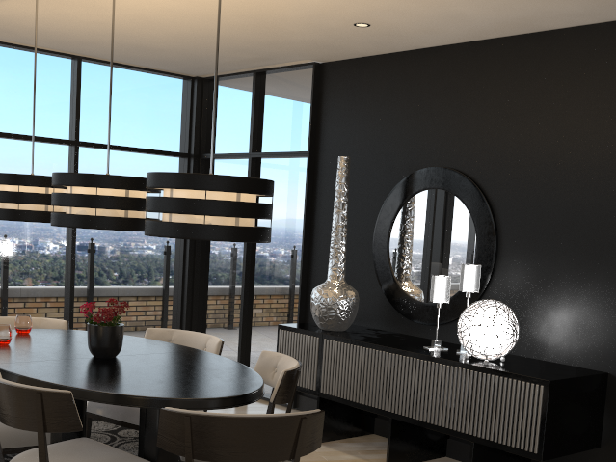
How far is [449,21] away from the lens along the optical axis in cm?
519

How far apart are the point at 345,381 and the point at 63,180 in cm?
237

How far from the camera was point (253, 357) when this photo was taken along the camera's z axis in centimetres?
723

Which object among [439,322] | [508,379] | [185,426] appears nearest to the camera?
[185,426]

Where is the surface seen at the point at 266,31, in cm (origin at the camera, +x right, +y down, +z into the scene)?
(-27, -130, 575)

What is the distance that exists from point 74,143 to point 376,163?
256cm

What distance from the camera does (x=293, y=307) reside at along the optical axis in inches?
270

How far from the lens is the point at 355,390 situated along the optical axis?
5.47 metres

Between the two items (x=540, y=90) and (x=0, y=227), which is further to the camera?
(x=0, y=227)

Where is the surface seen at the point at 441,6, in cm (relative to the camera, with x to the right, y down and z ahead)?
(73, -123, 486)

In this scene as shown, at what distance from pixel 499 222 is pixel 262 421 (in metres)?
2.84

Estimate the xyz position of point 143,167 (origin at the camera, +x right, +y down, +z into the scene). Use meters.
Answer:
(-1.45, -0.55, 7.56)

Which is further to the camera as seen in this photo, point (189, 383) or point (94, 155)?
point (94, 155)

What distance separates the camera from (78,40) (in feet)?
21.2

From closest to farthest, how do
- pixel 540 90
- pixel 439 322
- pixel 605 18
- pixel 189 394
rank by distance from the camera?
1. pixel 189 394
2. pixel 605 18
3. pixel 540 90
4. pixel 439 322

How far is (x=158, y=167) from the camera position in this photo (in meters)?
7.67

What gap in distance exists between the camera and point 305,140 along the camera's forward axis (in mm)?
6838

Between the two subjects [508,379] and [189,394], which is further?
[508,379]

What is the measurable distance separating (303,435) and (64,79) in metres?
4.81

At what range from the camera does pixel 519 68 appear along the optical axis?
539 centimetres

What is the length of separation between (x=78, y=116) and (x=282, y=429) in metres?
4.69

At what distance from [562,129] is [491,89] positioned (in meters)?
0.60

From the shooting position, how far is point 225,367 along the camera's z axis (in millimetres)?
4171
